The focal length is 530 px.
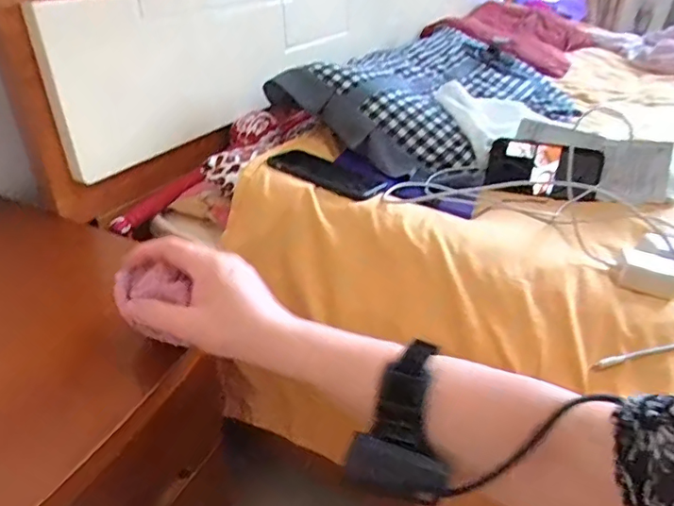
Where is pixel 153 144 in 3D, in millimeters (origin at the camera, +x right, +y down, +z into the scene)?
(-244, -144, 700)

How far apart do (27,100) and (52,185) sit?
95 mm

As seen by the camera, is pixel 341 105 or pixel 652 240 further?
pixel 341 105

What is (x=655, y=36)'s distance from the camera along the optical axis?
1.179 meters

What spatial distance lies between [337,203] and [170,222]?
0.742ft

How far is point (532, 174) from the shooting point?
2.481 feet

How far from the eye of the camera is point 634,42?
4.031 ft

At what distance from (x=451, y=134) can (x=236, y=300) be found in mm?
476

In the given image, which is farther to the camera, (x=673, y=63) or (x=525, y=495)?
(x=673, y=63)

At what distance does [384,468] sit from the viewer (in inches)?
13.91

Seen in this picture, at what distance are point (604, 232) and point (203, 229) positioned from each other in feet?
1.599

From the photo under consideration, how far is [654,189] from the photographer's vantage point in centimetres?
71.3

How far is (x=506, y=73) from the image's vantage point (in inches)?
38.73

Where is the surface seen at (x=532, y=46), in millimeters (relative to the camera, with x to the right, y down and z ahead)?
(439, -462, 1181)

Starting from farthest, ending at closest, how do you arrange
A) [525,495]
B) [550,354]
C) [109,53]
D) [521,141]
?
1. [521,141]
2. [109,53]
3. [550,354]
4. [525,495]

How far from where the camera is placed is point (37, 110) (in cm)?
57.8

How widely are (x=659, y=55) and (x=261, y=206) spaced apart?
3.174 feet

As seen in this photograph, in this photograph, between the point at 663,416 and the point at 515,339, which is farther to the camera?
the point at 515,339

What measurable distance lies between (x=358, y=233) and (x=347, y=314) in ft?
0.307

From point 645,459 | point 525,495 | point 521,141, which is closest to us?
point 645,459

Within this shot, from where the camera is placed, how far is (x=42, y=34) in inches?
20.49

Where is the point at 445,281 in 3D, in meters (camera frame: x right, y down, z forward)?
(0.114, 0.030, 0.557)

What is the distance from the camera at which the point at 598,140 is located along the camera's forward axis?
69.6 cm
